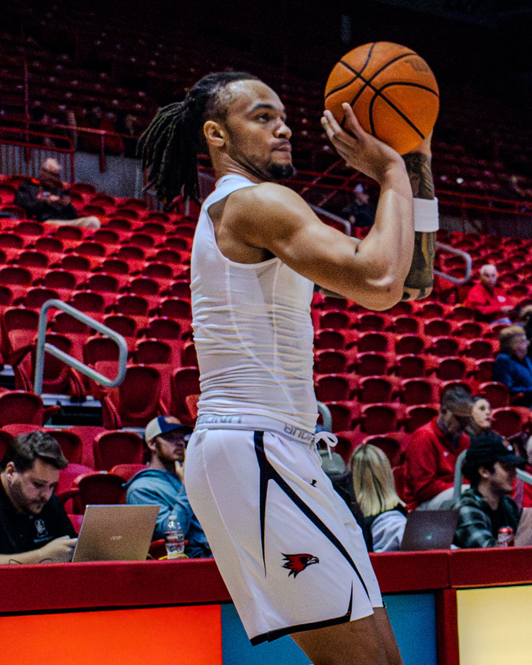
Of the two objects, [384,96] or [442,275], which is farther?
[442,275]

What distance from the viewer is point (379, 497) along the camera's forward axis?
235 inches

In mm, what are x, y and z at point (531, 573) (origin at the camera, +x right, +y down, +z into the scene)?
(991, 899, 5133)

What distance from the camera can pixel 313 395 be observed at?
2478mm

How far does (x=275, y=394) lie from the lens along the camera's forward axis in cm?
251

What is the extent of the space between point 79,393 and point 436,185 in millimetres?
12643

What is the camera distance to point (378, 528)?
5751 millimetres

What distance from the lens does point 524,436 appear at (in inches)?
359

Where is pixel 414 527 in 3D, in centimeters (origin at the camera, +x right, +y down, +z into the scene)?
(56, 73, 518)

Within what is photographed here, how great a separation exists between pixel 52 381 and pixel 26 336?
38cm

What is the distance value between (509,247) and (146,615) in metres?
14.9

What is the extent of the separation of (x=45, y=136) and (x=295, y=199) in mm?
14632

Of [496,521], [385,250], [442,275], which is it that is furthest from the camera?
[442,275]

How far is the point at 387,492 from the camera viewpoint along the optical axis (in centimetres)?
599

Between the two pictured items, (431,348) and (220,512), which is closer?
(220,512)

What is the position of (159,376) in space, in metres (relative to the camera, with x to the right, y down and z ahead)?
(-0.67, 0.28, 8.80)

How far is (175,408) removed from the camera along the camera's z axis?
28.8 feet

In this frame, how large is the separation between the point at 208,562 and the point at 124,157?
13.3 metres

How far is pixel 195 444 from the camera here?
2.55 meters

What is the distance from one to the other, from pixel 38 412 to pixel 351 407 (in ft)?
8.27

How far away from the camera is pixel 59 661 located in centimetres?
401

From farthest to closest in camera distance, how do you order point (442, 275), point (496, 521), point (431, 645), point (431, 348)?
1. point (442, 275)
2. point (431, 348)
3. point (496, 521)
4. point (431, 645)

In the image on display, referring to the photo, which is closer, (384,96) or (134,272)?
(384,96)
